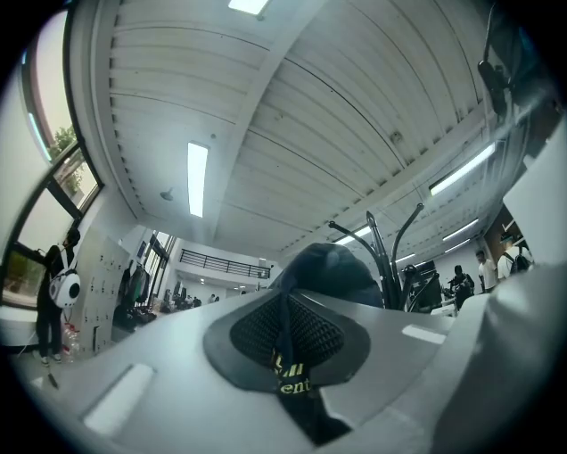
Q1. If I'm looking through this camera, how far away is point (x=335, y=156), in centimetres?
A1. 135.0 centimetres

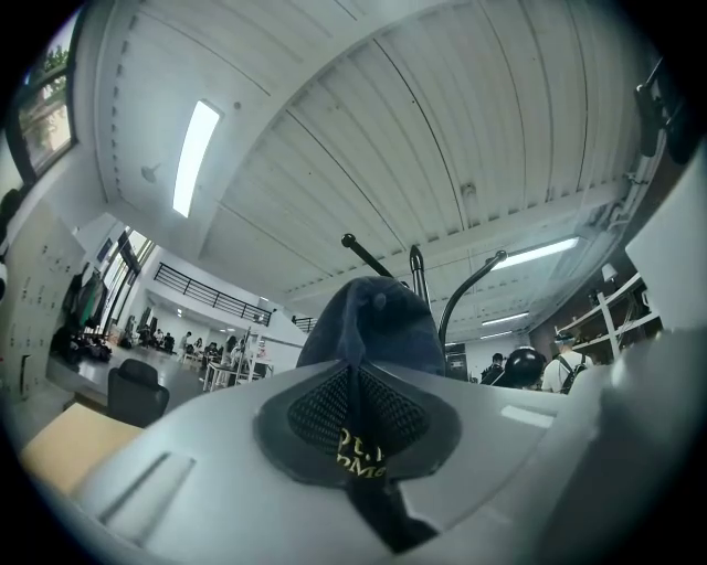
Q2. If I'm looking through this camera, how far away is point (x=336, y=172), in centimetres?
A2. 122.2 centimetres

